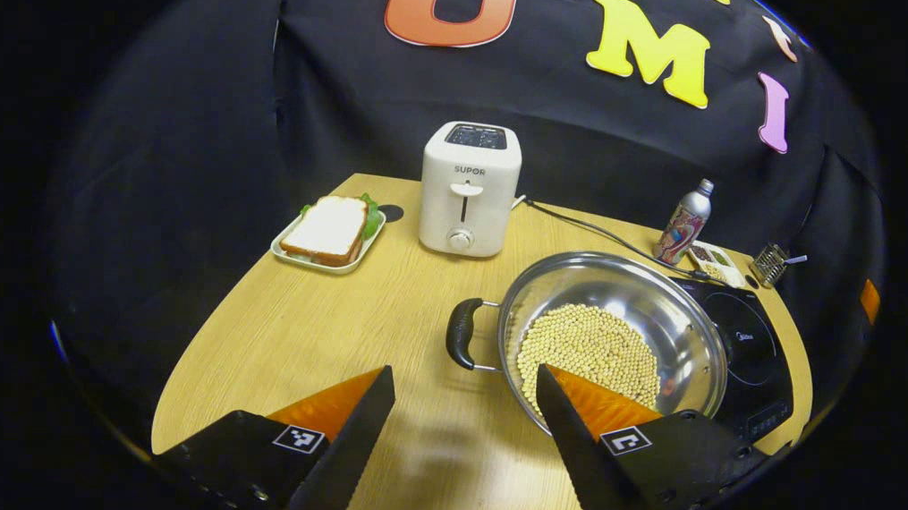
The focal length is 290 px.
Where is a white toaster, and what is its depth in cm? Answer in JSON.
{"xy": [470, 176], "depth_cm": 30.7}
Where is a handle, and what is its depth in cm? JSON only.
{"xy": [458, 337], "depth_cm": 21.0}
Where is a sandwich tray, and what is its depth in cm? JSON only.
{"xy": [302, 261], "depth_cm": 31.0}
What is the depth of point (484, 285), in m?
0.349
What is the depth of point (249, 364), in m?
0.201
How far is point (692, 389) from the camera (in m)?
0.203
